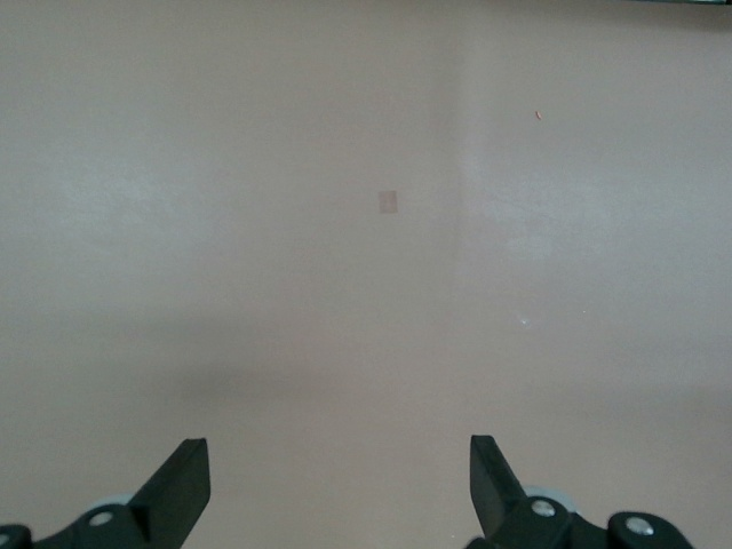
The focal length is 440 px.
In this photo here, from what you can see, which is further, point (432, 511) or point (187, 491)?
point (432, 511)

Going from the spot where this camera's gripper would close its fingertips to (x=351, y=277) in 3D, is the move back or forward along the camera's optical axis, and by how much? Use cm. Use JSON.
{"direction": "forward", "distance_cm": 43.7}

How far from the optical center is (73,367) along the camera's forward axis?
61.1 cm

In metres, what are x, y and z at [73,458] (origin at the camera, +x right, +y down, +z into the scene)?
(-0.416, 0.251, 0.618)

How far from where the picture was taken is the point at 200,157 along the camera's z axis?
0.59m

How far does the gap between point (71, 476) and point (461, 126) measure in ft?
2.38

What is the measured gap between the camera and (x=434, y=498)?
2.027 ft

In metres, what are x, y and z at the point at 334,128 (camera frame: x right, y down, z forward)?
(-0.047, -0.201, 0.589)

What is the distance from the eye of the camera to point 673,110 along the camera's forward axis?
0.58 meters

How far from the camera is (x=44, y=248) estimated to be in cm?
60.1

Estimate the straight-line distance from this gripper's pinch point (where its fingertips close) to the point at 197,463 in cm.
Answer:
5.1

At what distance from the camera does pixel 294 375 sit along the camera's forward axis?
0.61 metres

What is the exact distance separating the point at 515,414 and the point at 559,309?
0.516 ft

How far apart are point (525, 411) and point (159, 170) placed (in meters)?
0.60

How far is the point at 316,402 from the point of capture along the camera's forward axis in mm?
612

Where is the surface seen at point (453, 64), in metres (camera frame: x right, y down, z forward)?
(0.111, -0.284, 0.583)

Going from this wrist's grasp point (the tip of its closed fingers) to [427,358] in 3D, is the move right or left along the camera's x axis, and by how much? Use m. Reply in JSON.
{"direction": "right", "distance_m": 0.089}

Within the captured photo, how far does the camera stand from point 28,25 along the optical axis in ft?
1.91

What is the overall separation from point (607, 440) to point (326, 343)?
413 mm

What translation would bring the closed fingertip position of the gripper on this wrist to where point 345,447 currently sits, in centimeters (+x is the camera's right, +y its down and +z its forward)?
(-2.2, 17.2, 45.1)

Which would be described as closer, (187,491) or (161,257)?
(187,491)

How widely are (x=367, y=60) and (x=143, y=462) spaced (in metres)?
0.63

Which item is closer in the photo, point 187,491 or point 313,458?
point 187,491

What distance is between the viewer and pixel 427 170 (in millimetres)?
592

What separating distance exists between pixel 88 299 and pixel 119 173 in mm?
178
